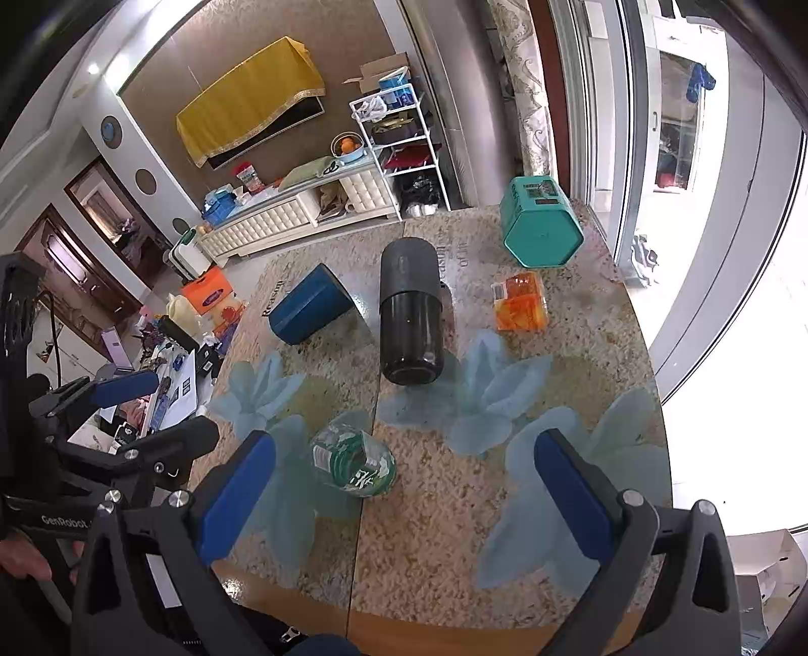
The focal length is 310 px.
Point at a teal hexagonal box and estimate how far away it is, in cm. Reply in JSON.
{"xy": [543, 233], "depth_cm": 34.1}
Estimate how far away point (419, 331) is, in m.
0.319
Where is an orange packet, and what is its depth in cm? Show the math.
Location: (520, 304)
Edge pixels: (516, 274), (523, 331)
Apparent size = √((523 − 516)² + (331 − 274)²) = 57 px
Real size ≈ 6.1 cm
Depth = focal length × real size ÷ apparent size = 310 × 6.1 ÷ 57 = 33.2 cm
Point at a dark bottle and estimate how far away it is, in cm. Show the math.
Location: (410, 308)
Edge pixels: (380, 312), (441, 310)
Apparent size = √((441 − 380)² + (312 − 310)²) = 61 px
Real size ≈ 6.8 cm
Depth = focal length × real size ÷ apparent size = 310 × 6.8 ÷ 61 = 34.6 cm
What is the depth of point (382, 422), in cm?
34.4
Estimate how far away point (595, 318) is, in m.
0.326
